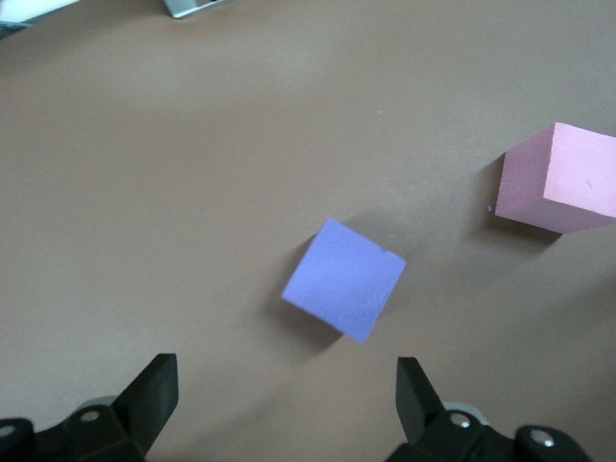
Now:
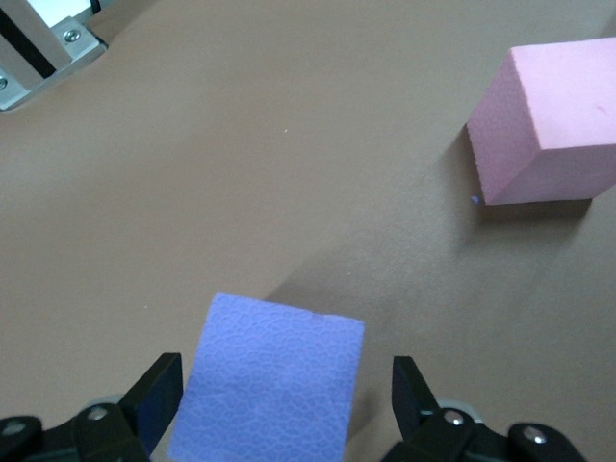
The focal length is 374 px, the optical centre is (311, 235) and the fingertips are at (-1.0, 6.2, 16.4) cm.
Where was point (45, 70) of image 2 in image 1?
out of view
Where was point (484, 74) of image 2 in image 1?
[533, 119]
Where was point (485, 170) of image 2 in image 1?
[504, 191]
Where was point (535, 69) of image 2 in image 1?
[564, 143]
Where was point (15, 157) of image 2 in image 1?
[178, 60]
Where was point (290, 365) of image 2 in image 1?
[360, 272]
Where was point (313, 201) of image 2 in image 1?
[383, 171]
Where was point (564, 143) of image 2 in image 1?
[557, 199]
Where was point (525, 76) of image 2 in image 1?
[555, 145]
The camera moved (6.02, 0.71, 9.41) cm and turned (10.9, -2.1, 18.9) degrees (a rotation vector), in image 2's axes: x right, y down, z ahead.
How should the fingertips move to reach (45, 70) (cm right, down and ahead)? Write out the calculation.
In image 1: out of view, so can't triangulate
Estimated depth ≈ 25.2 cm
Right of the camera ≈ -18.1 cm
Down from the camera ≈ -11.2 cm
Offset = (right, down, depth) - fingertips = (-18.1, -11.2, 25.2) - (-1.0, 6.2, 16.4) = (-17.1, -17.4, 8.8) cm
Would closing now pinch that exact spot? no
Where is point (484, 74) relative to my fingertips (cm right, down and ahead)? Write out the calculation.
In image 1: (533, 119)
Lens distortion: small
Without the rotation = (533, 119) rotated by (-10.9, 2.1, -18.9) degrees = (502, 126)
Parallax in y = 126 - 74 = 52 px
Pixels from centre = 126 - 235 = -109 px
Depth = (focal length × move down - pixels from centre × move ahead) / parallax = (374 × 0.71 - (-109) × 9.41) / 52 = (265.54 - (-1025.69)) / 52 = 1291.23 / 52 = 24.8 cm
Right of the camera = (x - centre x) × depth / focal length = (484 - 311) × 24.8 / 374 = 11.5 cm
Down from the camera = (y - centre y) × depth / focal length = (74 - 235) × 24.8 / 374 = -10.7 cm
Offset = (right, down, depth) - fingertips = (11.5, -10.7, 24.8) - (-1.0, 6.2, 16.4) = (12.5, -16.9, 8.4) cm
Would closing now pinch that exact spot? no
